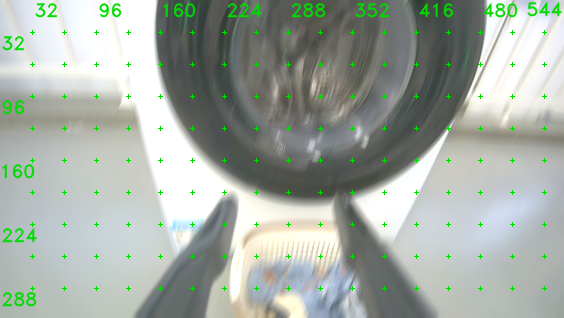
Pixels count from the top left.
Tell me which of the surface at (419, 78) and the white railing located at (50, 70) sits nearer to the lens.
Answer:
surface at (419, 78)
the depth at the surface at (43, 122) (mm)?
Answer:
1084
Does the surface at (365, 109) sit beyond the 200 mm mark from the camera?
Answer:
Yep
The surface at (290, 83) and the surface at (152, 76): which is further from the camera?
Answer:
surface at (290, 83)
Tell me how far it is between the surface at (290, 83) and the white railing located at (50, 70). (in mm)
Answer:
1279
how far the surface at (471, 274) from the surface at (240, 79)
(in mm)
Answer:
737
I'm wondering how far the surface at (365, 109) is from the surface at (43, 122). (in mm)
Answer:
1379
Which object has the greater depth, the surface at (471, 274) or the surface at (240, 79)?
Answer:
surface at (471, 274)
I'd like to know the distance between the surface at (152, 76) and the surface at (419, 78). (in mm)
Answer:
415
